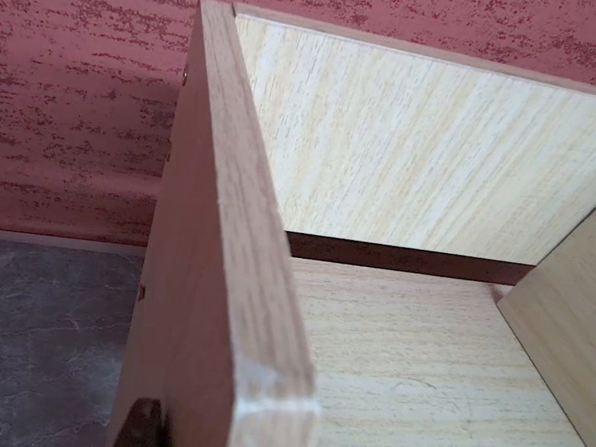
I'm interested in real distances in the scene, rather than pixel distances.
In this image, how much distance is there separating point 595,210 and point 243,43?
0.18m

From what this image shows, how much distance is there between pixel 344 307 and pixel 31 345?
0.32 metres

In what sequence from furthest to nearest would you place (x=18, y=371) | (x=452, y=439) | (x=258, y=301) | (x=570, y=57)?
(x=570, y=57), (x=18, y=371), (x=452, y=439), (x=258, y=301)

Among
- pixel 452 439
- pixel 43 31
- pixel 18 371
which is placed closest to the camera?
pixel 452 439

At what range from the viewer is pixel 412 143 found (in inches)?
7.19

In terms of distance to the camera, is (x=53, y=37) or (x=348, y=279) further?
(x=53, y=37)

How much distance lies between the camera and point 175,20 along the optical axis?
1.171 ft

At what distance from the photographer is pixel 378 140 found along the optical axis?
178 mm

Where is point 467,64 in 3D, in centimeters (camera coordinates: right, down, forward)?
(5.8, -5.4, 16.6)

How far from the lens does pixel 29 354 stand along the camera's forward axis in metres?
0.38

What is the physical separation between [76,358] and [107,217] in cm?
16.6

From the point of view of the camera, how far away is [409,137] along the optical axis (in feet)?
0.59

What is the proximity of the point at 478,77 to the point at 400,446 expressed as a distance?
13.5 cm

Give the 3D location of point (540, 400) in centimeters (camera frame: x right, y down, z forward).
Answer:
(10.7, 7.4, 24.0)

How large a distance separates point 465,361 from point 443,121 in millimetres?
115

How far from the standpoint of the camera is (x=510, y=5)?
42.9 cm

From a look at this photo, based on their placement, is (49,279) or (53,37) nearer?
(53,37)

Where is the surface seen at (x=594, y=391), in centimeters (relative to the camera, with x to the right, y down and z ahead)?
(12.2, 6.5, 22.9)

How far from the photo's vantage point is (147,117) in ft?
1.37

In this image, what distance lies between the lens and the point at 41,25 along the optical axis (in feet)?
1.07

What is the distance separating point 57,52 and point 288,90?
12.02 inches

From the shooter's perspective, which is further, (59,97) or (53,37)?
(59,97)

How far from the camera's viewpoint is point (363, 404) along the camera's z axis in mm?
199
